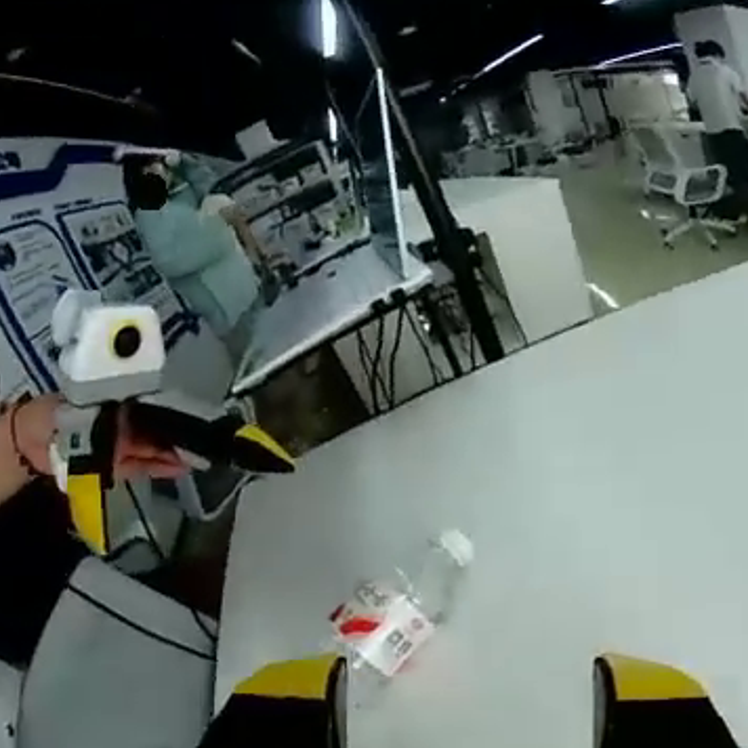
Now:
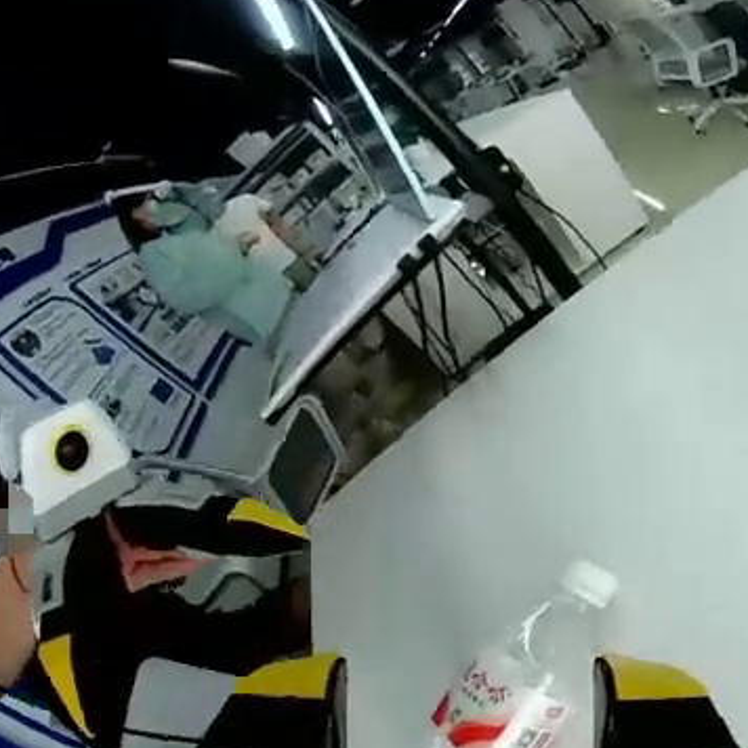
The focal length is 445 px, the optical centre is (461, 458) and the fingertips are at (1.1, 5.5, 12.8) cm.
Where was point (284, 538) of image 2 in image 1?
[278, 463]
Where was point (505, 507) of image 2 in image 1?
[405, 501]
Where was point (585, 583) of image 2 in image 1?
[452, 542]
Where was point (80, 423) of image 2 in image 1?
[140, 322]
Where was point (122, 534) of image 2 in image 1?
[130, 426]
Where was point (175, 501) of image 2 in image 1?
[190, 411]
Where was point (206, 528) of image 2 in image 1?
[210, 440]
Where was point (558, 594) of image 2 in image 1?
[432, 547]
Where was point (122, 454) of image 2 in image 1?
[160, 361]
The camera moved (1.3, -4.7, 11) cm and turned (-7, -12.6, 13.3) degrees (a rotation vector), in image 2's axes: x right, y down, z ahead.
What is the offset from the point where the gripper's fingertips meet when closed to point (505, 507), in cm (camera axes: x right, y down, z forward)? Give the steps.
Match in image 1: (405, 501)
Lens distortion: small
With the camera's turn undone = (405, 501) rotated by (7, 12.6, -13.3) degrees = (508, 447)
Disparity in y = 447 - 507 = -60 px
Pixels from centre = 447 - 458 = -11 px
Depth = (focal length · move down - pixels from centre · move ahead) / disparity = (445 · (-4.7) - (-11) · 11) / (-60) = (-2091.5 - (-121)) / (-60) = -1970.5 / (-60) = 32.8 cm
Right of the camera = (x - centre x) · depth / focal length = (505 - 461) · 32.8 / 445 = 3.2 cm
Down from the camera = (y - centre y) · depth / focal length = (507 - 458) · 32.8 / 445 = 3.6 cm
Offset = (right, down, depth) - fingertips = (3.2, 3.6, 32.8) - (1.1, 5.5, 12.8) = (2.1, -1.9, 20.0) cm
Would closing now pinch that exact spot? no
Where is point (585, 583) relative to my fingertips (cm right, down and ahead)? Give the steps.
Match in image 1: (452, 542)
Lens distortion: small
With the camera's turn undone = (452, 542) rotated by (7, 12.6, -13.3) degrees = (563, 477)
Disparity in y = 477 - 583 = -106 px
Pixels from centre = 477 - 458 = 19 px
Depth = (focal length · move down - pixels from centre · move ahead) / disparity = (445 · (-4.7) - 19 · 11) / (-106) = (-2091.5 - 209) / (-106) = -2300.5 / (-106) = 21.7 cm
Right of the camera ≈ 6.4 cm
Down from the camera ≈ 6.4 cm
Offset = (right, down, depth) - fingertips = (6.4, 6.4, 21.7) - (1.1, 5.5, 12.8) = (5.3, 0.9, 8.9) cm
Would closing now pinch that exact spot? no
